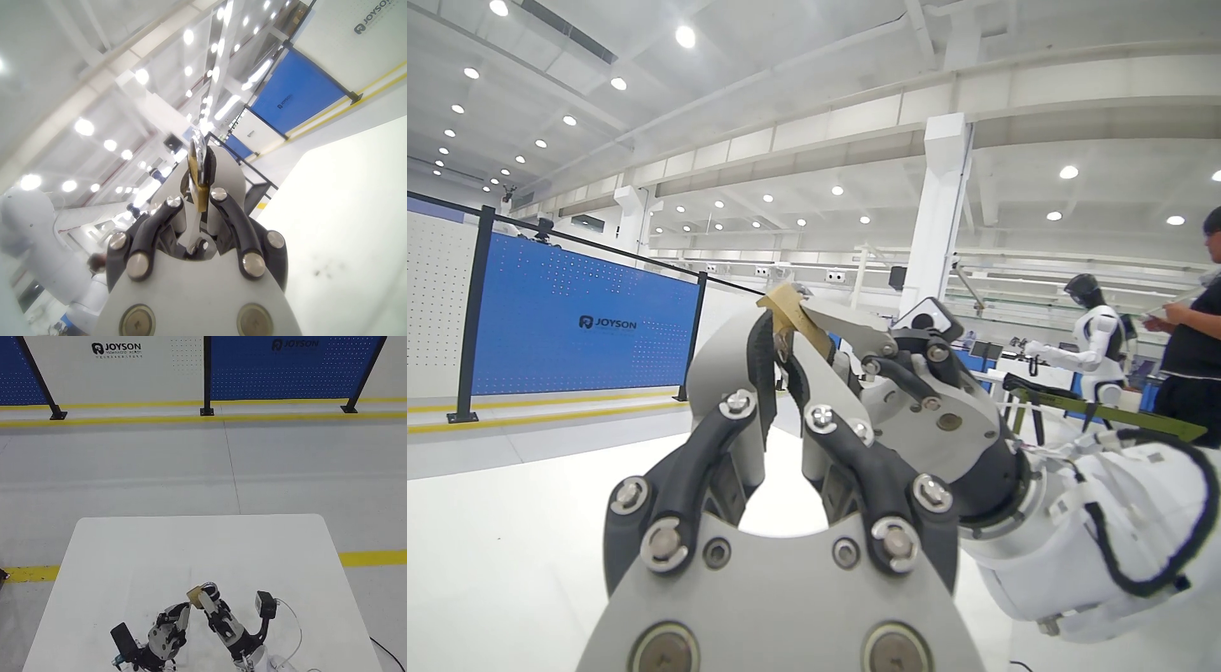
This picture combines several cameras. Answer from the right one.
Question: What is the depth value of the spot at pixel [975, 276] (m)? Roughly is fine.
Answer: 5.93 meters

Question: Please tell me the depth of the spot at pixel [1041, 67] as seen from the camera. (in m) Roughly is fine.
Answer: 2.81 meters

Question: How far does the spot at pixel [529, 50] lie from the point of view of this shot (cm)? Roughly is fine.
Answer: 366 centimeters

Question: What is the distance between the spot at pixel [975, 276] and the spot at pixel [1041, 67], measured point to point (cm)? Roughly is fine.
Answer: 364 centimeters

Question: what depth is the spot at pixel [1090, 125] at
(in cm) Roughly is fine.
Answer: 326 centimeters

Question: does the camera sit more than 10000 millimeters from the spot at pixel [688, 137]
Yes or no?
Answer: no

